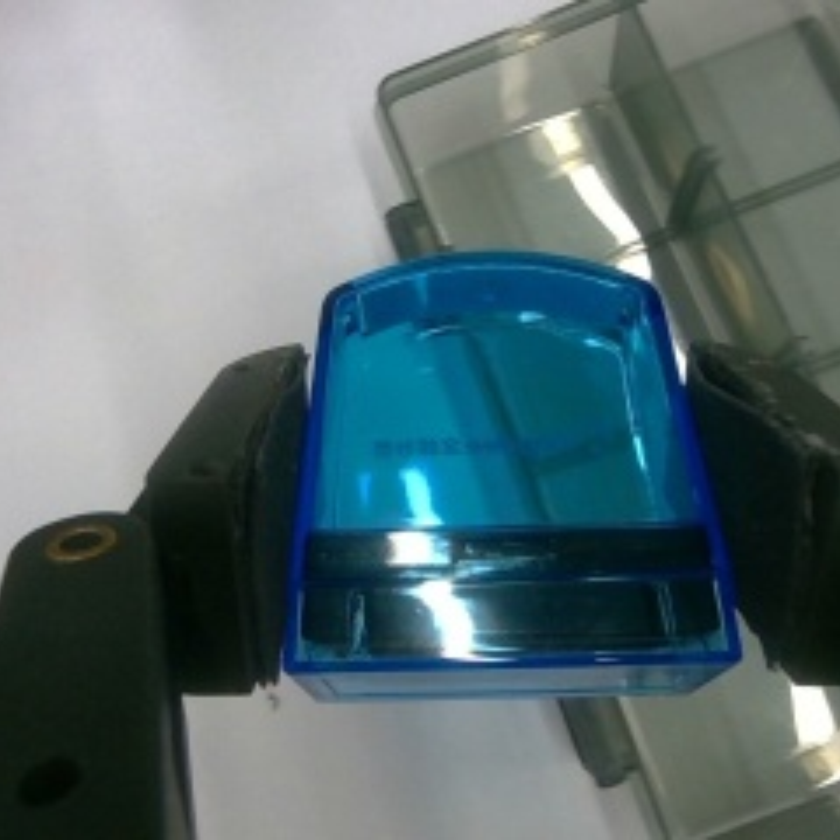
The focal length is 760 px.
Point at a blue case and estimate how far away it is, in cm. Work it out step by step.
Pixel: (505, 474)
Endpoints: (505, 252), (511, 693)
Apparent span = √((511 − 505)² + (693 − 252)²) = 441 px
Real span ≈ 5.2 cm
Distance from the camera = focal length × real span ÷ apparent span = 760 × 5.2 ÷ 441 = 9.0 cm
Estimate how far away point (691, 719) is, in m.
0.186
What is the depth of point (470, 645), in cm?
7.9
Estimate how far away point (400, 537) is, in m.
0.085
